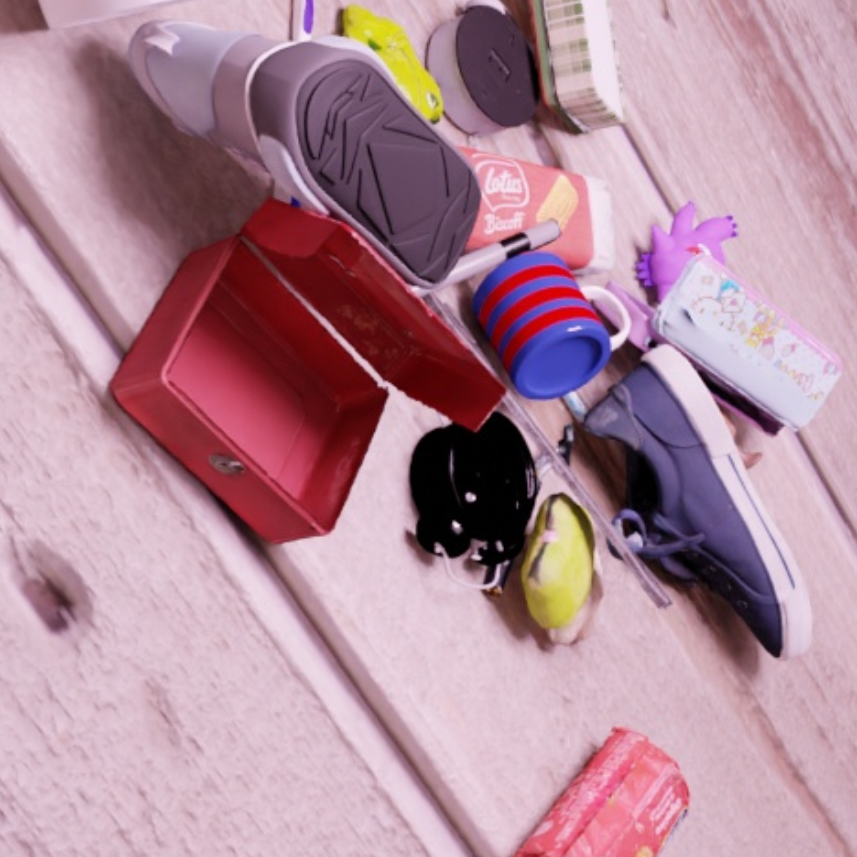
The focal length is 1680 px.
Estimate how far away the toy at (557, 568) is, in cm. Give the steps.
Edge pixels: (559, 492), (559, 645)
Actual size parallel to the image plane: about 10.7 cm
Apparent size = 645 - 492 = 153 px
Distance from the camera = focal length * actual size / apparent size = 1680 * 10.7 / 153 = 117.5 cm
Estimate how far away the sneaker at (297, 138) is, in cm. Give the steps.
Edge pixels: (141, 25), (469, 241)
Actual size parallel to the image plane: about 24.3 cm
Apparent size = sqrt((469 - 141)^2 + (241 - 25)^2) = 393 px
Distance from the camera = focal length * actual size / apparent size = 1680 * 24.3 / 393 = 103.9 cm
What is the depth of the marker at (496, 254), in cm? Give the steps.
Edge pixels: (413, 289), (561, 227)
Actual size parallel to the image plane: about 11.3 cm
Apparent size = sqrt((561 - 413)^2 + (289 - 227)^2) = 160 px
Distance from the camera = focal length * actual size / apparent size = 1680 * 11.3 / 160 = 118.7 cm
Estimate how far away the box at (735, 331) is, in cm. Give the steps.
Edge pixels: (667, 289), (820, 411)
Actual size parallel to the image plane: about 15.7 cm
Apparent size = sqrt((820 - 667)^2 + (411 - 289)^2) = 196 px
Distance from the camera = focal length * actual size / apparent size = 1680 * 15.7 / 196 = 134.6 cm
